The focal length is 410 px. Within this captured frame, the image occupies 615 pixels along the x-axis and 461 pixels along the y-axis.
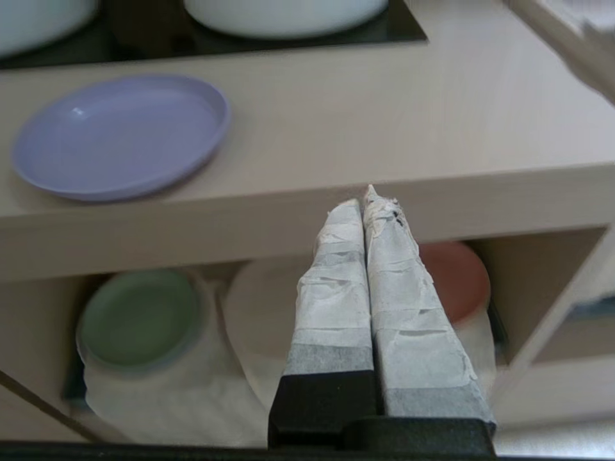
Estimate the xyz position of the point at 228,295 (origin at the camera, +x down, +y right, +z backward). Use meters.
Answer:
(0.126, -0.151, -0.803)

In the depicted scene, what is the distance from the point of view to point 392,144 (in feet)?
1.30

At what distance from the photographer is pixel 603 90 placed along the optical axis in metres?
0.44

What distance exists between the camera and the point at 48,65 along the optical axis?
53.1 centimetres

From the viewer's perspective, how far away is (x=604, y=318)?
2.549 feet

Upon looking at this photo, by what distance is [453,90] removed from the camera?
45.8 cm

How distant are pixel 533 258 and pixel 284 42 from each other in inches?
19.05

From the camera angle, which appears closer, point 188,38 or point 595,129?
point 595,129

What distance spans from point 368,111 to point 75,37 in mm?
438

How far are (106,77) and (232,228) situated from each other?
0.28 meters

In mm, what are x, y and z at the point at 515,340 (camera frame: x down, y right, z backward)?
(196, 369, -704)

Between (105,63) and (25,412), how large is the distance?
1.784 ft

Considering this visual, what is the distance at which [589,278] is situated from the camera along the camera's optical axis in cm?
54.6

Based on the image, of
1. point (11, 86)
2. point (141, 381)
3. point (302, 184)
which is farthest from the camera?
point (141, 381)

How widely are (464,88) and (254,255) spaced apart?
0.30m

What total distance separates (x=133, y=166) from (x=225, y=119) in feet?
0.32

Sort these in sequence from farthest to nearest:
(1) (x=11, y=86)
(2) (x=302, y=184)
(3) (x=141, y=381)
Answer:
1. (3) (x=141, y=381)
2. (1) (x=11, y=86)
3. (2) (x=302, y=184)

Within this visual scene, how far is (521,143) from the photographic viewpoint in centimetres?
38.9

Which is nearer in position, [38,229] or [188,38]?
[38,229]

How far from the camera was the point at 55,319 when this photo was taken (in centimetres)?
72.0

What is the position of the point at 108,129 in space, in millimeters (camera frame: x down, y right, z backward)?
(-103, -203, -431)

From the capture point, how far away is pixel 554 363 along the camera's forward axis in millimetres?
741

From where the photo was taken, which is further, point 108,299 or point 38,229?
point 108,299
